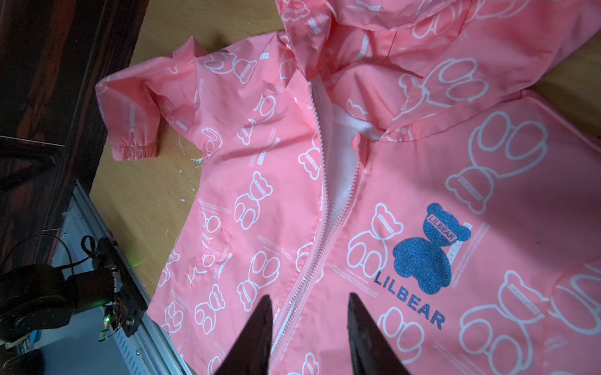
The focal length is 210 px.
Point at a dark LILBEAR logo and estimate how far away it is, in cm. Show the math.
Pixel: (420, 257)
Edges: (413, 276), (457, 221)
Apparent size = √((457 − 413)² + (276 − 221)²) = 70 px
Physical size ≈ 5.7 cm
Depth = focal length × physical size / apparent size = 210 × 5.7 / 70 = 17.1 cm
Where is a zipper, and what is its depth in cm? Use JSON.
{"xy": [328, 231], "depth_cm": 22.0}
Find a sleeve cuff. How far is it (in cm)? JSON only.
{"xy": [138, 151], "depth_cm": 36.9}
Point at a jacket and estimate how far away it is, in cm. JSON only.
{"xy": [397, 178], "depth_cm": 19.1}
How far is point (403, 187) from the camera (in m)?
0.189
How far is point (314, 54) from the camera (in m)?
0.185
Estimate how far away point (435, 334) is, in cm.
17.5
